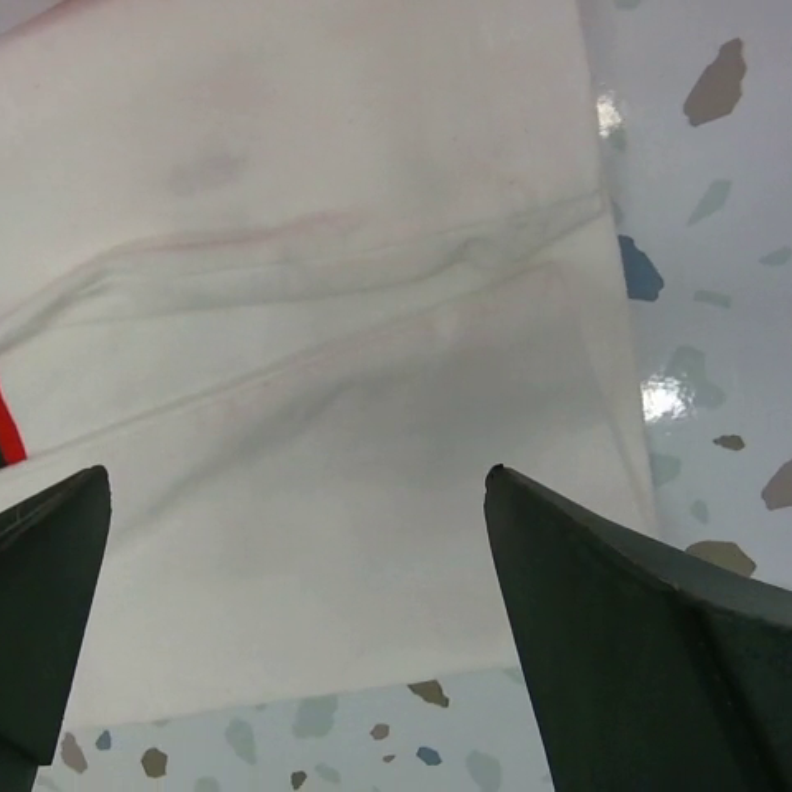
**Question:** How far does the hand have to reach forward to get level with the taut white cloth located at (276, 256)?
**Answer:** About 9.4 cm along the axis.

